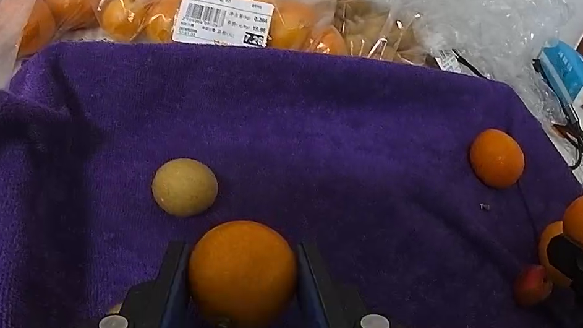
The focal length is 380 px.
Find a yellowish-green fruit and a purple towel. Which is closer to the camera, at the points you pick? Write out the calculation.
Yellowish-green fruit: at (183, 187), depth ~ 14.2 cm
Purple towel: at (310, 110), depth ~ 20.6 cm
Comparison: 14.2 < 20.6
Closer: yellowish-green fruit
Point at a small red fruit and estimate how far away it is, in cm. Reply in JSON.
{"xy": [531, 284], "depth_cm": 14.9}
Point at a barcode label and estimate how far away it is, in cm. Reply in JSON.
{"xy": [225, 25], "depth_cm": 22.0}
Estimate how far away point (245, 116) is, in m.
0.193
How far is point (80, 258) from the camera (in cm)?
12.8
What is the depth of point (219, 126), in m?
0.187
